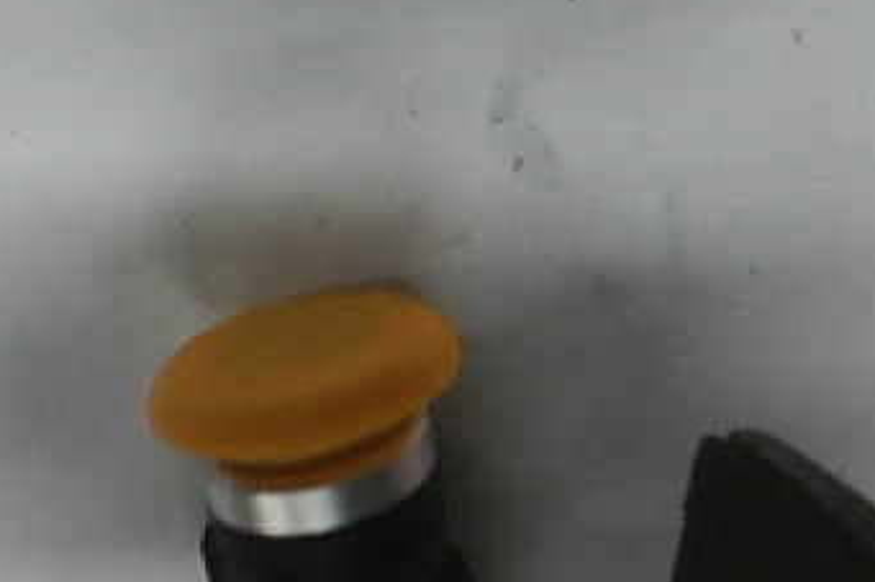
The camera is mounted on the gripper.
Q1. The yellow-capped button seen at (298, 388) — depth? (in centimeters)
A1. Roughly 14.3 cm.

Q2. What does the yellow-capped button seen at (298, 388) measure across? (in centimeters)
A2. Maybe 3.8 cm.

